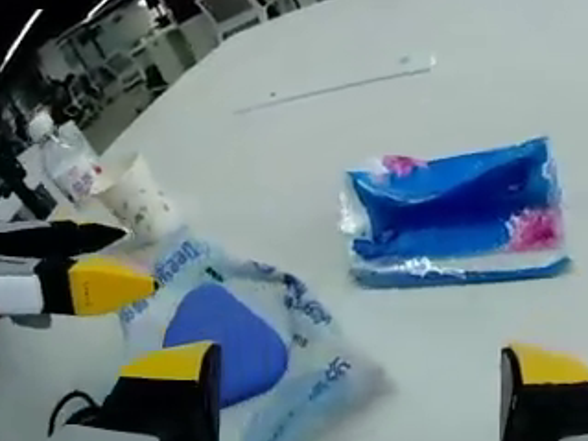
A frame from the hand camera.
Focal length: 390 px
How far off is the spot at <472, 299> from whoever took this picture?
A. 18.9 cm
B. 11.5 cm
A.
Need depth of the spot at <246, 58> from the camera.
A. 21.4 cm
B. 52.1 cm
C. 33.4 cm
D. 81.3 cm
D.
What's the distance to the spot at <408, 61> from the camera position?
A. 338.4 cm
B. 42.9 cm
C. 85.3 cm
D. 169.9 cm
B.
